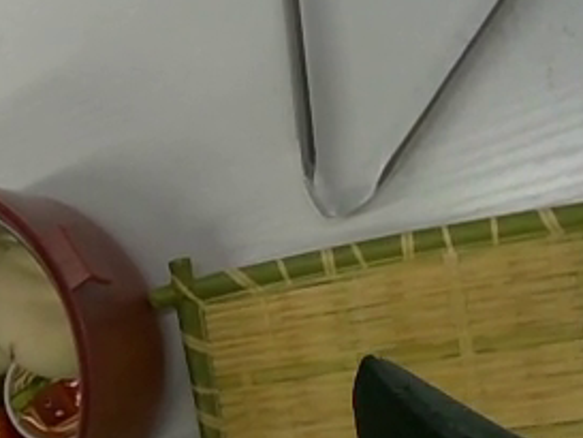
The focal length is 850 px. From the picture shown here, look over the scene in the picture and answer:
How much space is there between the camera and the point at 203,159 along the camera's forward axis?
0.352m

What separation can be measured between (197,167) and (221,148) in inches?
0.50

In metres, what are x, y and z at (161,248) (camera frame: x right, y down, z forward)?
(-0.055, 0.013, 0.353)

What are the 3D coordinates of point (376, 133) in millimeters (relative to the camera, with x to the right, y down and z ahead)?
(32, -33, 339)

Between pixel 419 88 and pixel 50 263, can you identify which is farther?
pixel 419 88

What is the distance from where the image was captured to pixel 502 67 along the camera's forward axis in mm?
331

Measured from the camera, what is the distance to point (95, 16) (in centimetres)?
36.5

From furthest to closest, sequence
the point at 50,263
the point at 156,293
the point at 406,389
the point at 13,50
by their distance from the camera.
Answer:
1. the point at 13,50
2. the point at 156,293
3. the point at 50,263
4. the point at 406,389

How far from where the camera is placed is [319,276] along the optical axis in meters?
0.329

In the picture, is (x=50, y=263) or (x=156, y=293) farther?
(x=156, y=293)

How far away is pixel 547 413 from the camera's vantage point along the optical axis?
31.7 centimetres

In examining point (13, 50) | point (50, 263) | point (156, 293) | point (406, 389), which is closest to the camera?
point (406, 389)

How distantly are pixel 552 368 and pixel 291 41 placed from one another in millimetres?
158

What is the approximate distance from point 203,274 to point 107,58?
103mm

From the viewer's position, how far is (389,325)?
1.076 feet

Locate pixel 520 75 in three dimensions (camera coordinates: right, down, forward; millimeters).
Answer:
(82, -52, 329)

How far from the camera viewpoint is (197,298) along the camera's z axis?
32.6 cm

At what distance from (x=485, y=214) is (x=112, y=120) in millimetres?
157

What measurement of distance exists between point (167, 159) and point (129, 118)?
25 millimetres

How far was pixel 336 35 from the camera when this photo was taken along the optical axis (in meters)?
0.344

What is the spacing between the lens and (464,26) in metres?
0.334

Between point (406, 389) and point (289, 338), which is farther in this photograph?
point (289, 338)

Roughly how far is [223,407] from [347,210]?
9.2 cm
